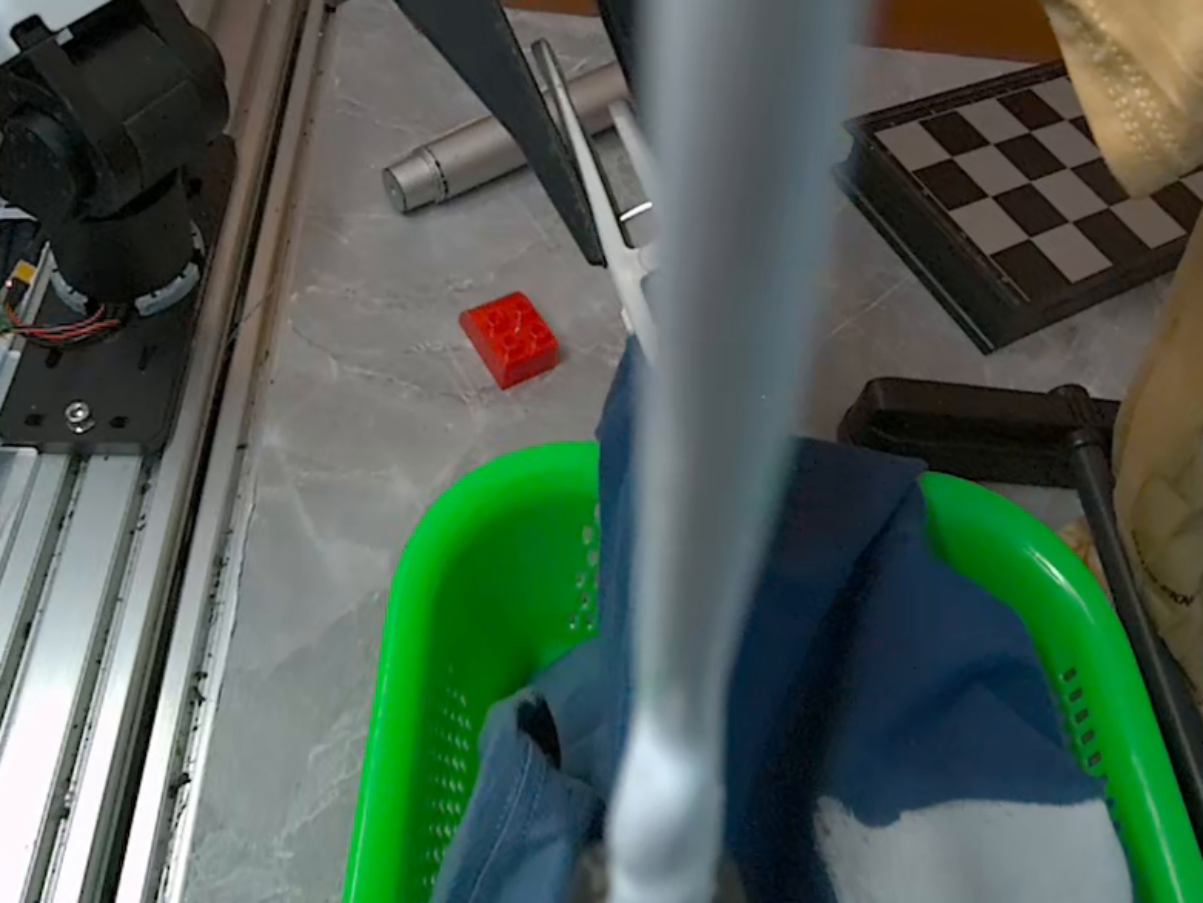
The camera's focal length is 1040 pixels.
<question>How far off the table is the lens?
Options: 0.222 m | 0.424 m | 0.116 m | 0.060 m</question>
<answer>0.424 m</answer>
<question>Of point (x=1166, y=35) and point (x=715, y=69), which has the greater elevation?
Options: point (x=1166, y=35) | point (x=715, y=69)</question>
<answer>point (x=715, y=69)</answer>
